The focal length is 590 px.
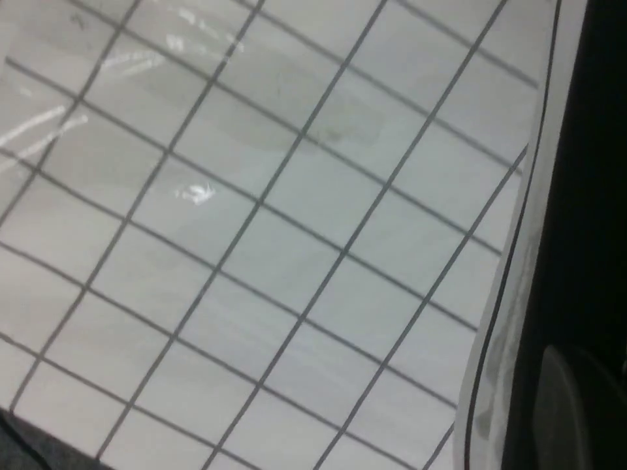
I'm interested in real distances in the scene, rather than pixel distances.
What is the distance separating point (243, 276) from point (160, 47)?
11.4 cm

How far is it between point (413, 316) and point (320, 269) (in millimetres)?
52

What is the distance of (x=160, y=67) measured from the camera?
283 mm

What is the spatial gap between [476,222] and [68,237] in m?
0.197

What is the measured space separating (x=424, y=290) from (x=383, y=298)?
0.069 feet

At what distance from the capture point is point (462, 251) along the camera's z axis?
0.287 metres

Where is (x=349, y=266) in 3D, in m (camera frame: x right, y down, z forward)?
(0.018, 0.015, 0.290)

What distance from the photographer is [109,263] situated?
0.293m

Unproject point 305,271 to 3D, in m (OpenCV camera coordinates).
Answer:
(-0.004, 0.018, 0.291)

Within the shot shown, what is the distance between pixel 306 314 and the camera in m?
0.293

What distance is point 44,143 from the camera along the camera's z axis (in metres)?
0.288

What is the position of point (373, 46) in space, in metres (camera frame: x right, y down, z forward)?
(0.028, -0.089, 0.279)

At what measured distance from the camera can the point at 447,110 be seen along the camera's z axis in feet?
0.921

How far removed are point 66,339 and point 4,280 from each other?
0.040 metres

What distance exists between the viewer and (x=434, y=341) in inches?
11.52

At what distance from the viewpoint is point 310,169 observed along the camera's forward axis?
0.936 feet

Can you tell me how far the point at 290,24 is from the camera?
10.99 inches

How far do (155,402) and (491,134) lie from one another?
0.695 ft
